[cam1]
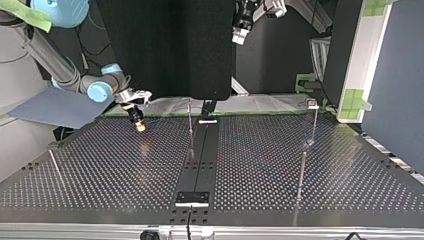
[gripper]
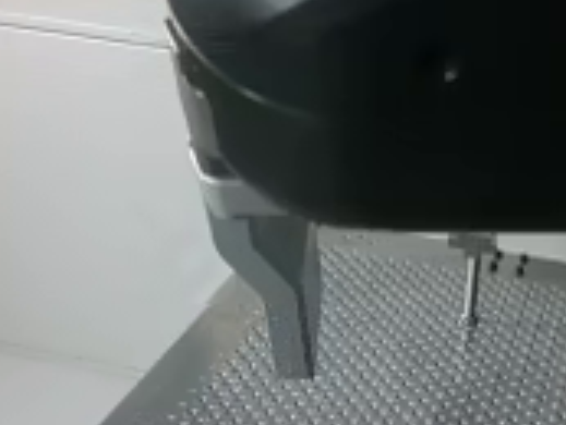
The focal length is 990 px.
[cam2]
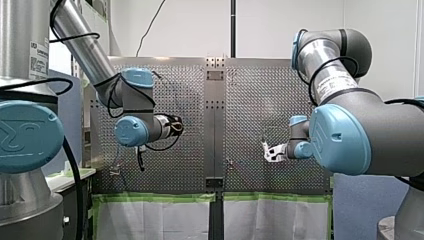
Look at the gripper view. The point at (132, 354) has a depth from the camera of 2.07 m.
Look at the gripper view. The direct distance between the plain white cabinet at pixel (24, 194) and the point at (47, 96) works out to 0.23 m.
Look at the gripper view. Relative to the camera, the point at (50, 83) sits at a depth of 1.83 m.
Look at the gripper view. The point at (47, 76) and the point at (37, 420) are 0.66 m apart.
